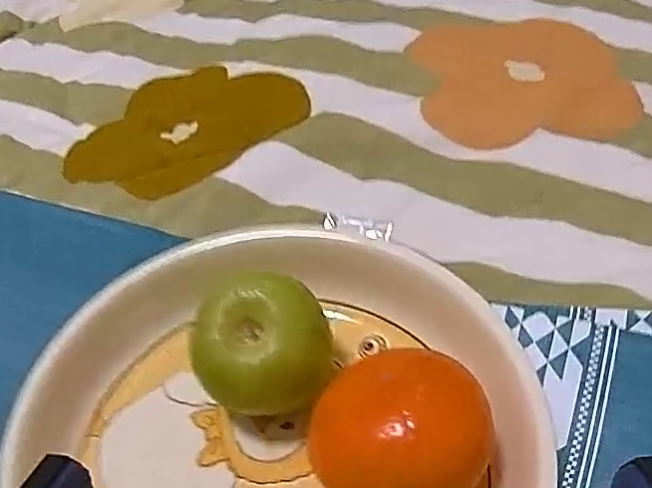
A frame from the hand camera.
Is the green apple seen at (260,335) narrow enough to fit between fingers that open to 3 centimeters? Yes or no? No.
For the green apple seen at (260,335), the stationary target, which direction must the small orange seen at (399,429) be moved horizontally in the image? Left.
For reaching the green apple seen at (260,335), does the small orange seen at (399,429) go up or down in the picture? Up.
